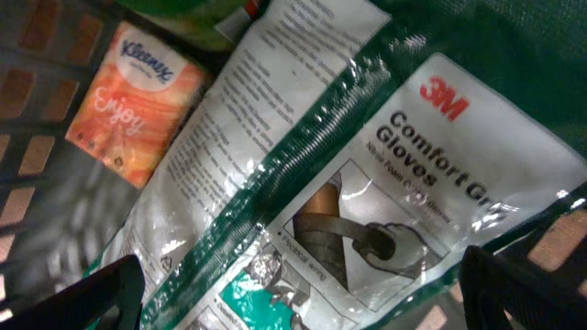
the spot at (474,91) observed depth:
4.1 inches.
larger camera distance the spot at (304,230) or the spot at (193,78):
The spot at (193,78).
nearer item, the spot at (124,76) vs the spot at (103,192):
The spot at (124,76).
distance camera to the spot at (135,108):
6.0 inches.
camera range to the spot at (263,216):
4.9 inches.
straight-line distance the spot at (193,78) to the spot at (103,192):
4.2 inches.
